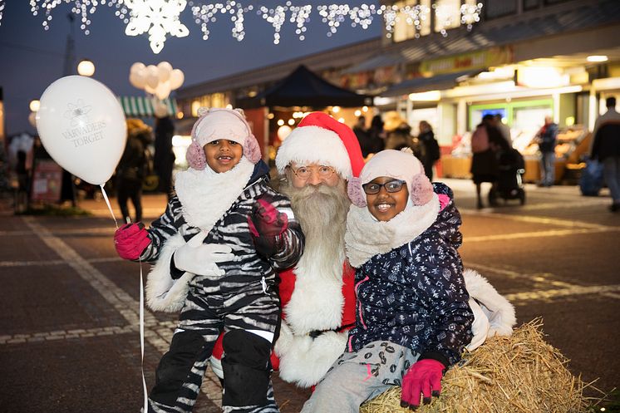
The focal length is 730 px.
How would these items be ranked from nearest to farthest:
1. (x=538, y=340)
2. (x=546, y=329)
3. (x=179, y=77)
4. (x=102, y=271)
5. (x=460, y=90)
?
(x=538, y=340) < (x=546, y=329) < (x=102, y=271) < (x=179, y=77) < (x=460, y=90)

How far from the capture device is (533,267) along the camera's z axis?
324 inches

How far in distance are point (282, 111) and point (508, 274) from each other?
14.2 metres

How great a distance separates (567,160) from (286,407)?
17.9m

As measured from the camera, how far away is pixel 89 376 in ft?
15.7

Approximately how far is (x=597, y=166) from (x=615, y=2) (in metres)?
5.44

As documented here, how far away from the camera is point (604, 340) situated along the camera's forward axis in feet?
17.6

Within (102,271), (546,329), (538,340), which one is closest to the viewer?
(538,340)

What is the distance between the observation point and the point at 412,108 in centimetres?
3027

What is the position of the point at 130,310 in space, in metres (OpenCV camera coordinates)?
(-1.62, 0.94, 6.61)

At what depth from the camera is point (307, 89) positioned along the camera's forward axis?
16734mm

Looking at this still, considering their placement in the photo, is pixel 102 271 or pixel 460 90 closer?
pixel 102 271

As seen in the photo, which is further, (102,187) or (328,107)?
(328,107)

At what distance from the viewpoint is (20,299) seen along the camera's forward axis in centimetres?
705

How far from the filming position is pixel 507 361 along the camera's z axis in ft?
9.91

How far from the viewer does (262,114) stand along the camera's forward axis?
20031mm

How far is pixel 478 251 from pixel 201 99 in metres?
48.9

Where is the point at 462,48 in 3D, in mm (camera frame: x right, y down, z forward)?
(5073, -5253, 24391)

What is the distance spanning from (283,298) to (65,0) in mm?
4786

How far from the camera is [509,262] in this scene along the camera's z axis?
8664 mm

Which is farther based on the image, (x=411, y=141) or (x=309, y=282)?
(x=411, y=141)

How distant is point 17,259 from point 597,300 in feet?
22.8

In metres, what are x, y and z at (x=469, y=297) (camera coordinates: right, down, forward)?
(0.73, 0.42, 3.35)
